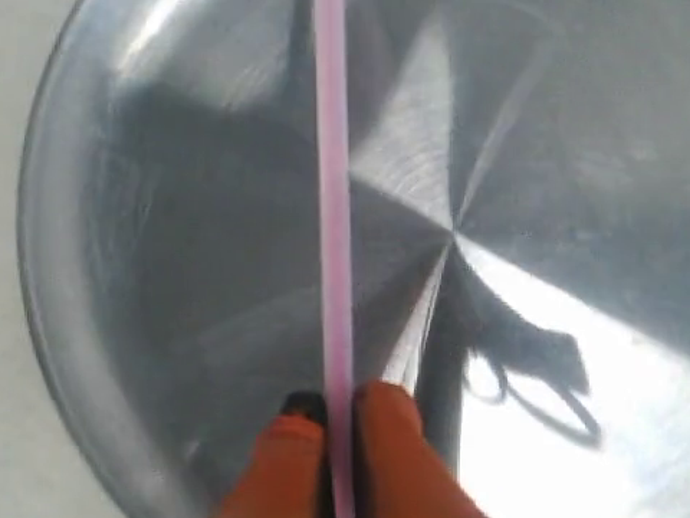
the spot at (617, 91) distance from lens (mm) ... 211
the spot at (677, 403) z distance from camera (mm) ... 208
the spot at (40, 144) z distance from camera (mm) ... 227
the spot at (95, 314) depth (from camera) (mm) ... 224
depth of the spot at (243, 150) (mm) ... 223
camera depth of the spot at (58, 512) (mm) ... 231
